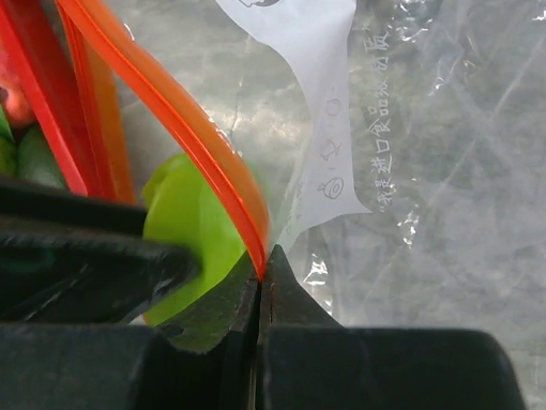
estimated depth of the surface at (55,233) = 13 cm
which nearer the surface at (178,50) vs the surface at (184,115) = the surface at (184,115)
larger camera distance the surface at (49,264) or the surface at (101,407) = the surface at (49,264)
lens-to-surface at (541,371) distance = 27 cm
